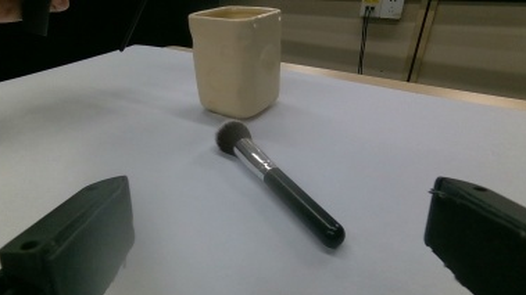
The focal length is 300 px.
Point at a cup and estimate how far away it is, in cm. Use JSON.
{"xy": [235, 31], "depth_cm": 29.2}
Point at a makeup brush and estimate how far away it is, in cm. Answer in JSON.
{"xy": [235, 144], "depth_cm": 28.1}
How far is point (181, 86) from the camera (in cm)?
45.0
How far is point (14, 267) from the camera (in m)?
0.054
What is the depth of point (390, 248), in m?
0.195
